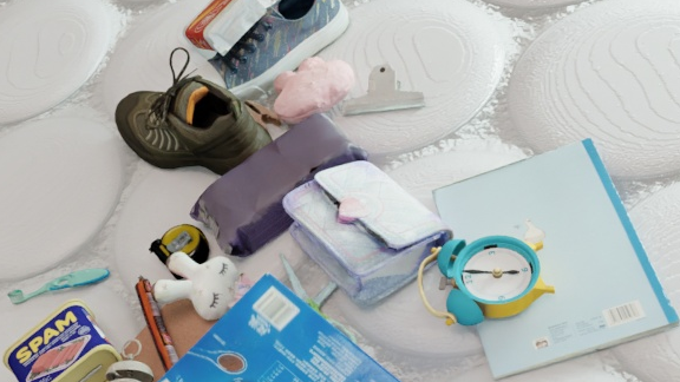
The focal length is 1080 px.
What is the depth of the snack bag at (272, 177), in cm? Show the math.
Edges: (216, 238), (338, 128)
Physical size ≈ 19.1 cm
Size in the image = √((338 − 216)² + (238 − 128)²) = 164 px
Distance from the camera = focal length × physical size / size in the image = 1080 × 19.1 / 164 = 125.8 cm
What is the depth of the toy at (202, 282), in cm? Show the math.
Edges: (153, 289), (241, 290)
Physical size ≈ 9.8 cm
Size in the image = √((241 − 153)² + (290 − 289)²) = 88 px
Distance from the camera = focal length × physical size / size in the image = 1080 × 9.8 / 88 = 120.3 cm
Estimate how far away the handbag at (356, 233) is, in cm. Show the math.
Edges: (307, 181), (413, 280)
Physical size ≈ 15.7 cm
Size in the image = √((413 − 307)² + (280 − 181)²) = 145 px
Distance from the camera = focal length × physical size / size in the image = 1080 × 15.7 / 145 = 116.9 cm
